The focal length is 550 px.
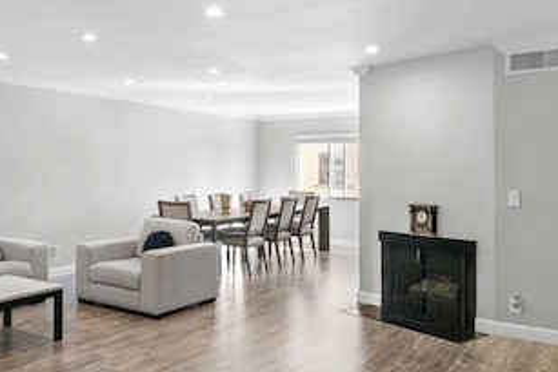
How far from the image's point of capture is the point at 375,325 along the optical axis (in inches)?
198

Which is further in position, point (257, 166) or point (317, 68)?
point (257, 166)

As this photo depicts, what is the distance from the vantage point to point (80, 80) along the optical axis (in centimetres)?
641

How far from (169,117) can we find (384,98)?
4324 mm

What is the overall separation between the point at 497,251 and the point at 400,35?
6.48 ft

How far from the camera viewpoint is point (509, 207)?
15.7 ft

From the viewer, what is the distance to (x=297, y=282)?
686 cm

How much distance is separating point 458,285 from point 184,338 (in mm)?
2412

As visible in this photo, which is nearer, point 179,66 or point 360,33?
point 360,33

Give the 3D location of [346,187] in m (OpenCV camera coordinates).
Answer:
(1.19, 0.02, 10.39)

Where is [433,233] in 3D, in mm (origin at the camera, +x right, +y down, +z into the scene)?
(1360, 417, 5165)

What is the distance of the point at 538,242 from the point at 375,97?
1.97 metres

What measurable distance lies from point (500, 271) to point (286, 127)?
21.7ft

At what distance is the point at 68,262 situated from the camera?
703cm

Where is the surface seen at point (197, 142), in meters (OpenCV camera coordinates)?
(-1.46, -0.77, 9.48)

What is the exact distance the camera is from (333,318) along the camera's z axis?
206 inches

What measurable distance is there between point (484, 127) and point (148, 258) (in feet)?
10.3

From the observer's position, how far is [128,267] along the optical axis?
17.0 feet

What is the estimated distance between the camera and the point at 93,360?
151 inches

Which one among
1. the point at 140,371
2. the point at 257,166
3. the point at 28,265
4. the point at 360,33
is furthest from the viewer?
the point at 257,166

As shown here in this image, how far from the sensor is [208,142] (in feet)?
32.0

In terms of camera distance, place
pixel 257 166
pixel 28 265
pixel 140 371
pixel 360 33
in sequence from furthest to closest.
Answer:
pixel 257 166, pixel 28 265, pixel 360 33, pixel 140 371

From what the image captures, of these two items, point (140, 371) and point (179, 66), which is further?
point (179, 66)
